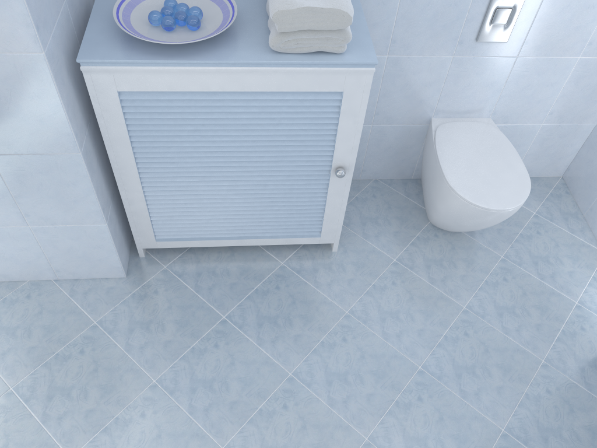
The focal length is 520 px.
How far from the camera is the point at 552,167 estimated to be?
8.15 ft

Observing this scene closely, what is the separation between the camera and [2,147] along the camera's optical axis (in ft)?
4.82

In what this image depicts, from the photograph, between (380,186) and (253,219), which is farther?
(380,186)

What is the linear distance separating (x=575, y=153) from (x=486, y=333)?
1.04m

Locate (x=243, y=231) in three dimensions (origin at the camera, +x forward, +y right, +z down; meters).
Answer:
(2.02, -0.22, 0.03)

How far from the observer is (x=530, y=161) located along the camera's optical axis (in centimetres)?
244

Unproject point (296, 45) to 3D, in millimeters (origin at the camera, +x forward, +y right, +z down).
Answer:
(1420, -6, -489)

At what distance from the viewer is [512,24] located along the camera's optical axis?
6.08 feet

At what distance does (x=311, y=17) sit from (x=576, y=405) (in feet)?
5.18

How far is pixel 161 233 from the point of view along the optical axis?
199 centimetres

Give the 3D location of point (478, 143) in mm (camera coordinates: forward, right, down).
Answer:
(2076, 725, -324)

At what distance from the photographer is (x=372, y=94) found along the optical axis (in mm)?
2057

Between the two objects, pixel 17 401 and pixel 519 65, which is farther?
pixel 519 65

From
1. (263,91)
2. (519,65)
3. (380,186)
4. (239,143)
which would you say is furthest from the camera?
(380,186)

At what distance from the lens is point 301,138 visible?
1.66 metres

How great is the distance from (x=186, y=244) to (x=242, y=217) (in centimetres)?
27

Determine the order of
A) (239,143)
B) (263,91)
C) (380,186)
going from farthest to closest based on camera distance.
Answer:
(380,186), (239,143), (263,91)

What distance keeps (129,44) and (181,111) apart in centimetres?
23

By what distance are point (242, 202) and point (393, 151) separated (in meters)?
0.80

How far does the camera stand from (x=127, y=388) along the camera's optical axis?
176 cm

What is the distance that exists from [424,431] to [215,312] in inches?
33.5

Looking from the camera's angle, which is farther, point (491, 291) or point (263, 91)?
point (491, 291)

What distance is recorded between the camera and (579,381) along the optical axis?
1876mm
